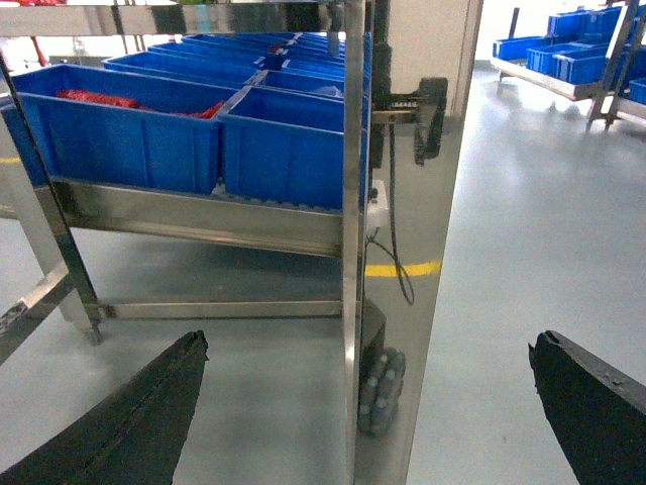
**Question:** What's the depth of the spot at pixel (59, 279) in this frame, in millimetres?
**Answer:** Approximately 772 mm.

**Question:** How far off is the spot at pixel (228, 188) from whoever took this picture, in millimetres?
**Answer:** Approximately 878 mm.

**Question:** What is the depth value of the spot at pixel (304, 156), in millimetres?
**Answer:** Approximately 849 mm.

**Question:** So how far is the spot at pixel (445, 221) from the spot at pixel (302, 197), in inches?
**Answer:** Approximately 28.6 in.

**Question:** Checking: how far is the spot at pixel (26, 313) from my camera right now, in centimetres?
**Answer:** Approximately 68.8 cm.

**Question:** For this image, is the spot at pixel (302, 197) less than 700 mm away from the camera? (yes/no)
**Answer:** No.

